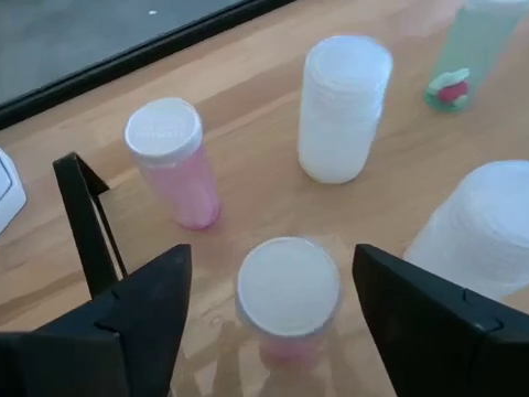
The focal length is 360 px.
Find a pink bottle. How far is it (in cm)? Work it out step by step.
Location: (164, 127)
Endpoints: (145, 179), (205, 152)
Size in pixels = sqrt((205 - 145)**2 + (179 - 152)**2) = 66 px
Actual size ~ 2.4 cm
Distance = focal length * actual size / size in pixels = 360 * 2.4 / 66 = 13.1 cm
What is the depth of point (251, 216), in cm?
17.0
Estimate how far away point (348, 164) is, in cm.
16.2
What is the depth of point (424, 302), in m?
0.070
